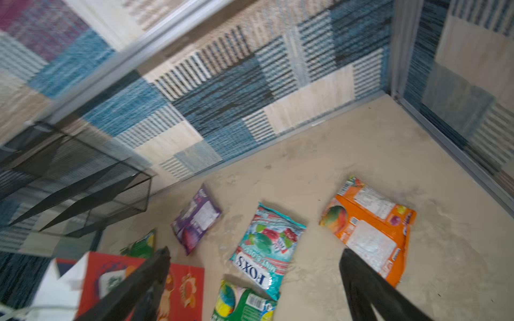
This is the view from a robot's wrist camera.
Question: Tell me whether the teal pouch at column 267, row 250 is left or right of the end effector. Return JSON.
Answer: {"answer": "right"}

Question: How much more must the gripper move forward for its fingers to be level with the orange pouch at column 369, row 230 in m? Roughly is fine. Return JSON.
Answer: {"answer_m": 0.17}

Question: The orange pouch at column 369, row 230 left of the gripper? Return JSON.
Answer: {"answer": false}

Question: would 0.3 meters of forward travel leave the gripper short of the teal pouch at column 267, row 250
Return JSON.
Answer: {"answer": false}

